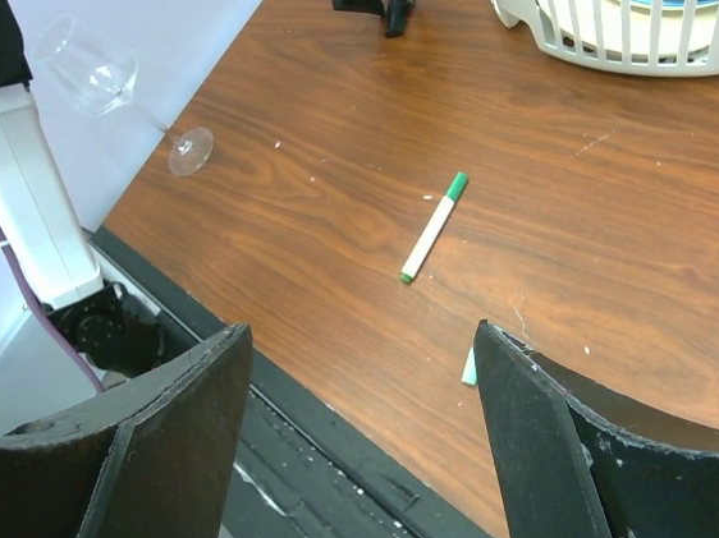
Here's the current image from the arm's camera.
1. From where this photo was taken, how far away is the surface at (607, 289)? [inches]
15.9
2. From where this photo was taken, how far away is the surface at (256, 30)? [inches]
30.1
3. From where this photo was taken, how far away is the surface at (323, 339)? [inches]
19.9
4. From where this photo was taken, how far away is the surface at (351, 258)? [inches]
20.7
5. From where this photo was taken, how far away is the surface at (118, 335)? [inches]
19.8
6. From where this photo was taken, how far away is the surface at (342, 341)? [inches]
19.5
